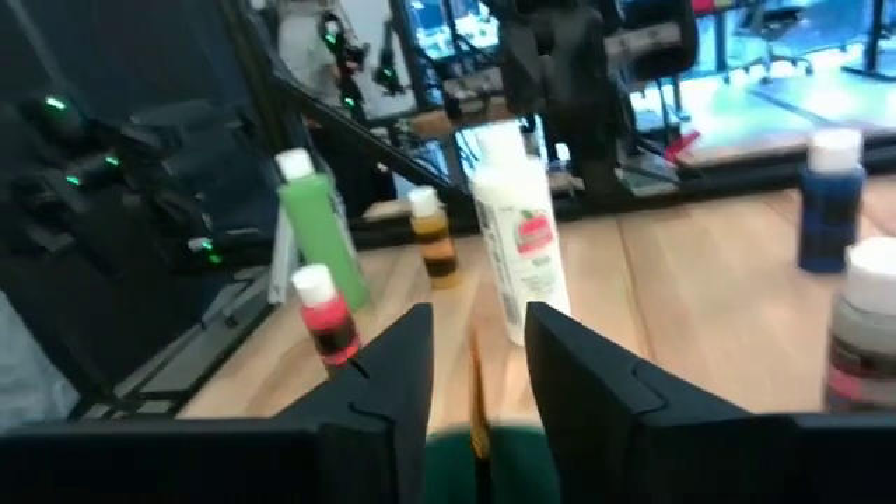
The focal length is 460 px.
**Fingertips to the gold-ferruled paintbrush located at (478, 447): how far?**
The gold-ferruled paintbrush located at (478, 447) is 3.7cm away.

